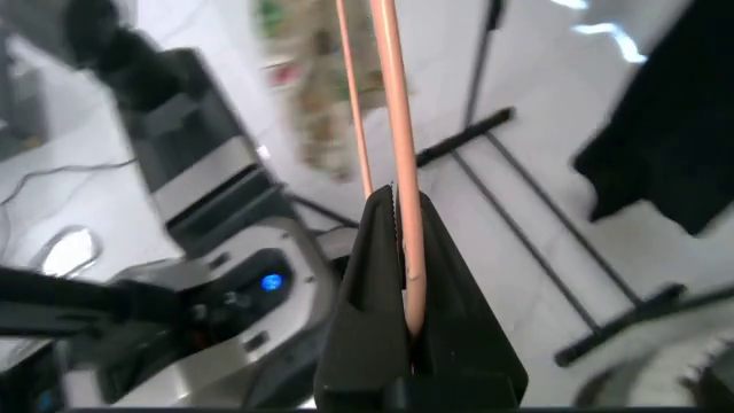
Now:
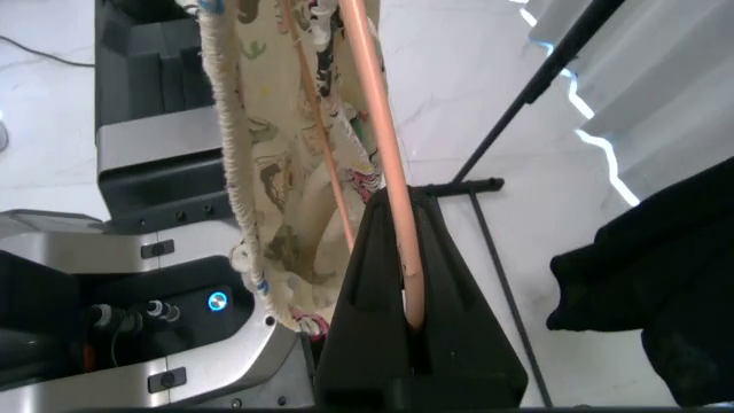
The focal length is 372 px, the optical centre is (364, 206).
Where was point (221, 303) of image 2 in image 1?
[276, 282]
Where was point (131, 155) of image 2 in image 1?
[179, 204]
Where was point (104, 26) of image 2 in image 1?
[130, 125]
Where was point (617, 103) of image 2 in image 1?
out of view
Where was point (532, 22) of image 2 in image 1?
out of view
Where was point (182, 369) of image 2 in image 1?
[264, 332]
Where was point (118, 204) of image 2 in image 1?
[186, 240]
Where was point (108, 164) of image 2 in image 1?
[168, 215]
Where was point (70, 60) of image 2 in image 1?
[117, 162]
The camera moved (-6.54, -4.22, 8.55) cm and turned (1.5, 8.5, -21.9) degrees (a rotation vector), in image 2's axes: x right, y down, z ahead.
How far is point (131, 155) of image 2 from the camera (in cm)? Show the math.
Match in image 1: (179, 204)
Lens distortion: small
With the camera's turn undone = (179, 204) rotated by (-1.5, -8.5, 21.9) degrees = (120, 128)
Parallax in y = 128 - 155 = -27 px
Pixels from centre = 128 - 206 = -78 px
Depth = (focal length * move down - pixels from centre * move ahead) / parallax = (372 * (-4.22) - (-78) * 8.55) / (-27) = (-1569.84 - (-666.9)) / (-27) = -902.94 / (-27) = 33.4 cm
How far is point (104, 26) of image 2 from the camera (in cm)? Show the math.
Match in image 1: (130, 125)
Lens distortion: small
With the camera's turn undone = (130, 125) rotated by (-1.5, -8.5, 21.9) degrees = (101, 27)
Parallax in x = 101 - 104 = -3 px, too small to triangulate
Depth by eye: about 38.4 cm
